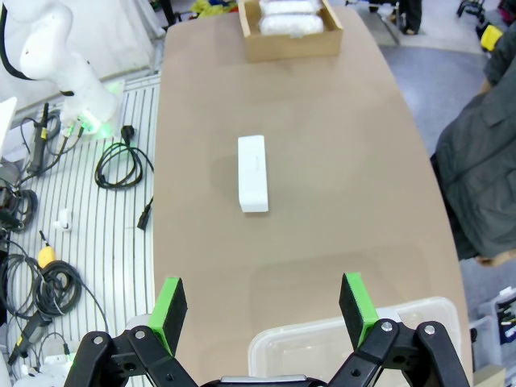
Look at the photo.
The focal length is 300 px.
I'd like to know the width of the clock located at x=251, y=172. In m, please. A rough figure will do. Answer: Best guess: 0.05 meters.
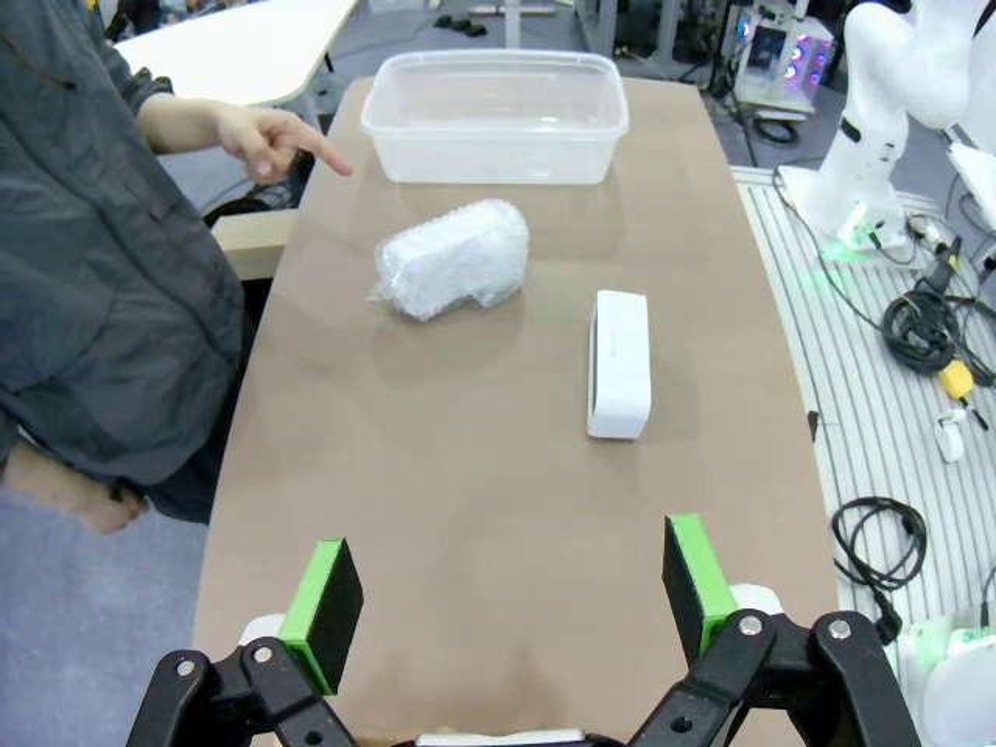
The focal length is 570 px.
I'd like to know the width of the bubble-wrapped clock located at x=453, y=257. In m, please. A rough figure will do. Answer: Best guess: 0.09 meters.
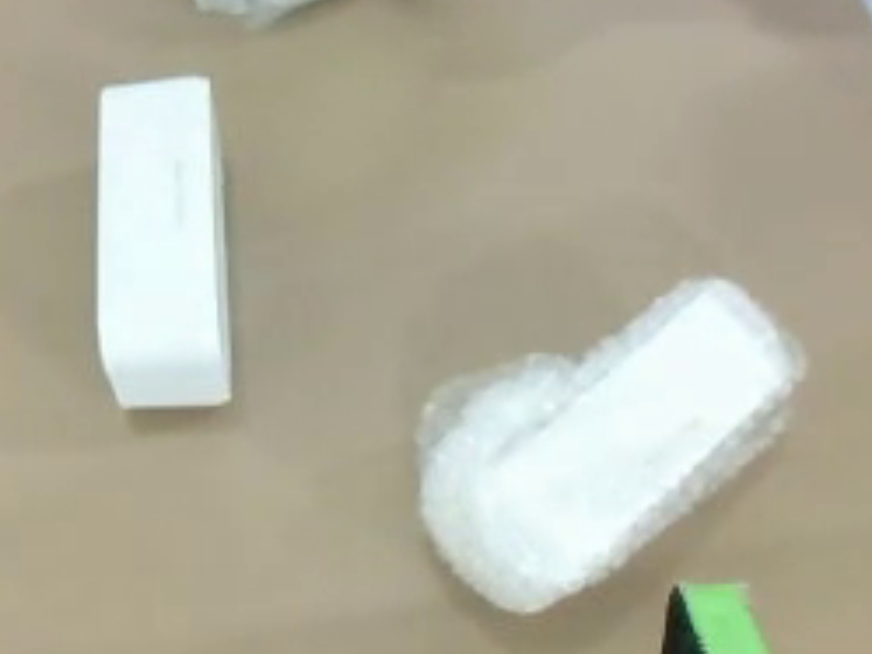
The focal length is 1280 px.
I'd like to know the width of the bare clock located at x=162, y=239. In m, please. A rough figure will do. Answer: Best guess: 0.05 meters.
